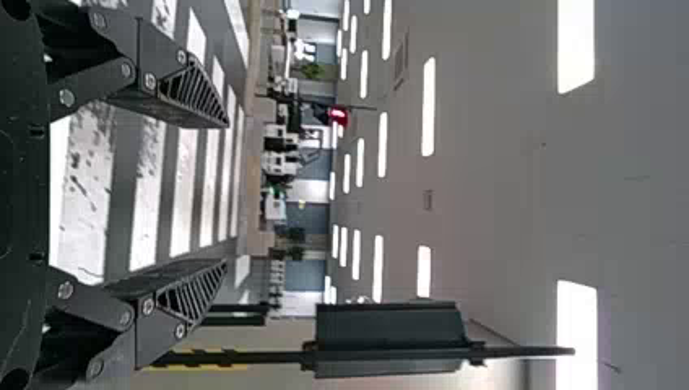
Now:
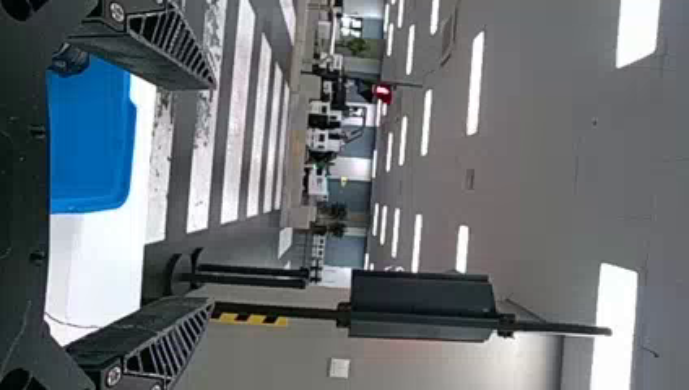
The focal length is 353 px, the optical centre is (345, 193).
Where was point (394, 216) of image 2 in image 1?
[353, 238]
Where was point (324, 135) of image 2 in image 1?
[280, 158]
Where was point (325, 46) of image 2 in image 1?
[280, 70]
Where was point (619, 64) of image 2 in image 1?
[561, 90]
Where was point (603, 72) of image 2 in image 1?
[548, 97]
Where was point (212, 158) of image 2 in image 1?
[159, 187]
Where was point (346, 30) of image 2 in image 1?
[300, 54]
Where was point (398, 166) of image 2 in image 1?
[357, 187]
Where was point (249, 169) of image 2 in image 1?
[202, 197]
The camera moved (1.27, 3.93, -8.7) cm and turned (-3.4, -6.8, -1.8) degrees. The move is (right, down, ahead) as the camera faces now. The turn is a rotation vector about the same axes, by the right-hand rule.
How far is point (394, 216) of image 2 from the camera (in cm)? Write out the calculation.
Match in image 1: (353, 238)
Lens distortion: small
With the camera's turn undone = (353, 238) rotated by (3.4, 6.8, 1.8) degrees = (394, 218)
Disparity in y = 218 − 216 = 2 px, too small to triangulate
Depth ≈ 871.6 cm
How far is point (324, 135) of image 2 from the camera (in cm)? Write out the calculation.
Match in image 1: (280, 158)
Lens distortion: small
With the camera's turn undone = (280, 158) rotated by (3.4, 6.8, 1.8) degrees = (324, 136)
Disparity in y = 136 − 135 = 1 px, too small to triangulate
Depth ≈ 863.8 cm
